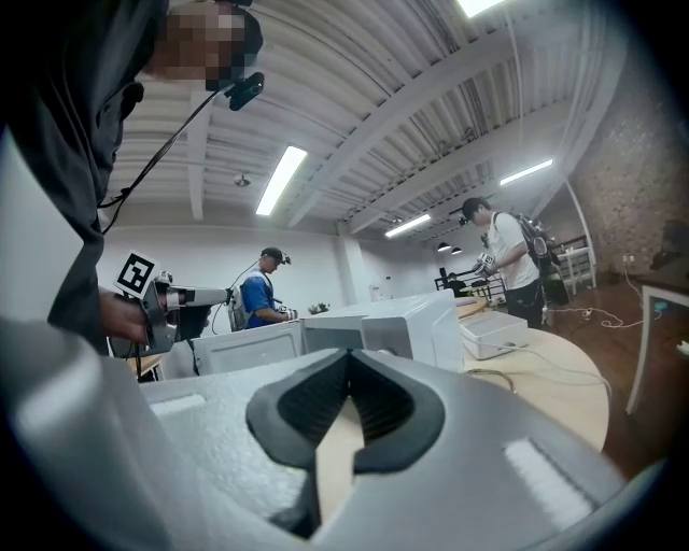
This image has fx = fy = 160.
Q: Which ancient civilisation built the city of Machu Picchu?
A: Machu Picchu was built by the Inca civilisation, in the fifteenth century.
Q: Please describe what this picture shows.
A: A fisheye view over a gripper with dark fingertips shows several people wearing head-mounted gear and working with handheld devices in a room with white walls and a corrugated ceiling.
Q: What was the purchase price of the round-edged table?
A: The photo cannot show that.
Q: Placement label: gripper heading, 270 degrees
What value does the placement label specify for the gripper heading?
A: 270 degrees
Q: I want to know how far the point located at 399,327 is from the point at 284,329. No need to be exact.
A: Estimated: 39 cm.
